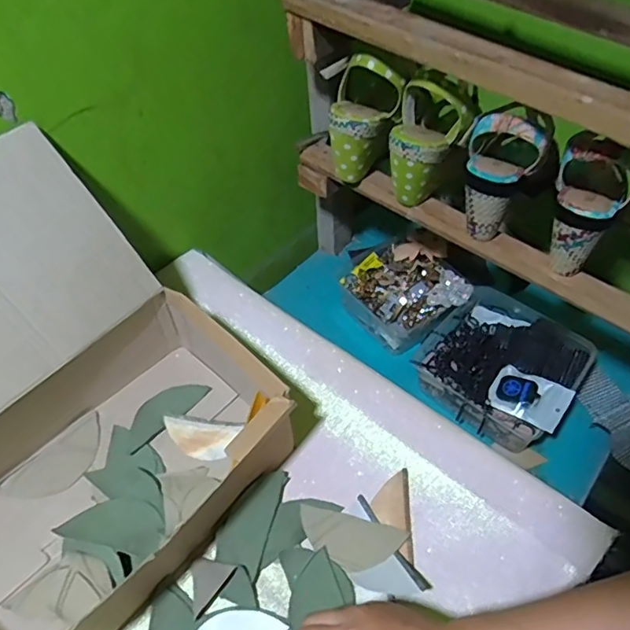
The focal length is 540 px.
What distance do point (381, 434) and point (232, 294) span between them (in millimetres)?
264

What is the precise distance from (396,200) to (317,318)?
26.0 centimetres

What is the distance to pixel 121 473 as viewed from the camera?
57.3 cm

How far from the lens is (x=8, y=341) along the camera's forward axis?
52.0 cm

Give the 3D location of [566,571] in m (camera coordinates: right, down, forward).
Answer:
(0.241, 0.247, 0.490)

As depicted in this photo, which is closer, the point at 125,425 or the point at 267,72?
the point at 125,425

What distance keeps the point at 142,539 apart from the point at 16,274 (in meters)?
0.271

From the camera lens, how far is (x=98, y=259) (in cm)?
56.4

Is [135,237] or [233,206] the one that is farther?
[233,206]

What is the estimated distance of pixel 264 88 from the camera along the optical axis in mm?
730

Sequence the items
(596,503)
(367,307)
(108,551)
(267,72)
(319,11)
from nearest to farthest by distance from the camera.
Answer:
(108,551) < (319,11) < (596,503) < (267,72) < (367,307)

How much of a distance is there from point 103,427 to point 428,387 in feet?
1.338

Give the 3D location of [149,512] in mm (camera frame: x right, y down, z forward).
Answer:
(-160, 194, 544)

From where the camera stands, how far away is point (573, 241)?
0.526m

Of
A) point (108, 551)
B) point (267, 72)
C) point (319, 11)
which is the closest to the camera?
point (108, 551)

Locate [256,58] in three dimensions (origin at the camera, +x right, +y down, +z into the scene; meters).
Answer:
(-0.071, -0.318, 0.700)

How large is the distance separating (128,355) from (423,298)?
401 mm

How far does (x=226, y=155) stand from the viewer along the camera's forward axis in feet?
2.418

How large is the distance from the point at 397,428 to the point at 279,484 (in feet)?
0.461

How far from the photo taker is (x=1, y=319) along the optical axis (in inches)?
20.38

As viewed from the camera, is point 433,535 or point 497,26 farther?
point 497,26

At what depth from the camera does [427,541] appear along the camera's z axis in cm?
51.9

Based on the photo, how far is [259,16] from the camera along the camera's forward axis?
671 millimetres
